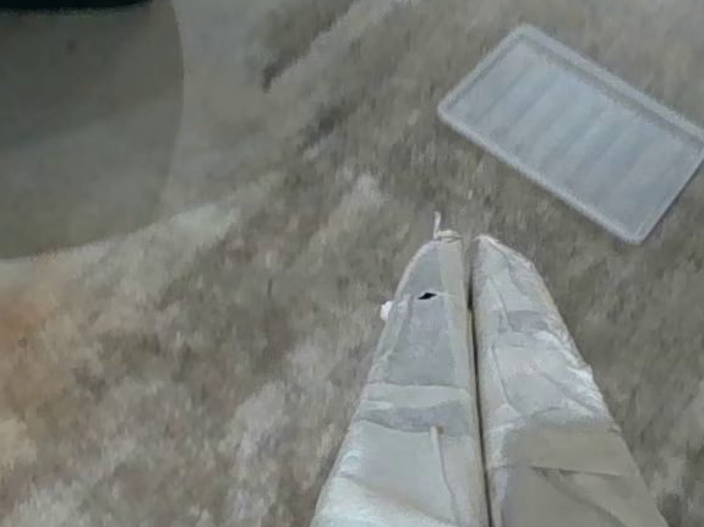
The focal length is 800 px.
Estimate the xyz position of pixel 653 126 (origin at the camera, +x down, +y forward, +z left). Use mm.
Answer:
(-158, 913, -350)

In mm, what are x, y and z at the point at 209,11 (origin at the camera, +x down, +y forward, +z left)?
(-304, 985, 172)

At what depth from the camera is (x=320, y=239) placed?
0.829 m

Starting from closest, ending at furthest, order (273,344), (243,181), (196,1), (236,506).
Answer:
(236,506) < (273,344) < (243,181) < (196,1)

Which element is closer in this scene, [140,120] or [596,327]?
[596,327]

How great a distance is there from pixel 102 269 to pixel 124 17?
34.7 centimetres

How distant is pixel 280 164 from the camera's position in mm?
874

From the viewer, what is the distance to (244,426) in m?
0.727

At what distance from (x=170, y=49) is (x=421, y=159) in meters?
0.328

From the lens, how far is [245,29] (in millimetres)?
973

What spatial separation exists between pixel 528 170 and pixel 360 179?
0.612 feet

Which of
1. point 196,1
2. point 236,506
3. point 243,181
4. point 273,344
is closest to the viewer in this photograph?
point 236,506

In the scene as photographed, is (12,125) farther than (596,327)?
Yes

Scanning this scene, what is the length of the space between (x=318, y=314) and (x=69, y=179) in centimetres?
30.9

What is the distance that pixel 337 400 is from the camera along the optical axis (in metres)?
0.737

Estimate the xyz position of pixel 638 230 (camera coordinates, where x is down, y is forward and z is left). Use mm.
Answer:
(-34, 841, -309)

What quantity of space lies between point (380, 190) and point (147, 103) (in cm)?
28.3

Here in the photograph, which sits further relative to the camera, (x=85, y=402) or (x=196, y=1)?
(x=196, y=1)

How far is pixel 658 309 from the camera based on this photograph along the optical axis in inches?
31.41

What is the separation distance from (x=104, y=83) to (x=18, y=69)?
10.1cm

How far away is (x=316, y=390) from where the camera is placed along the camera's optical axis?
2.447 ft

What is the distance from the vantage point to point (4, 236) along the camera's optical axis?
821mm

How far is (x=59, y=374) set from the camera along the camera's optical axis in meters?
0.747
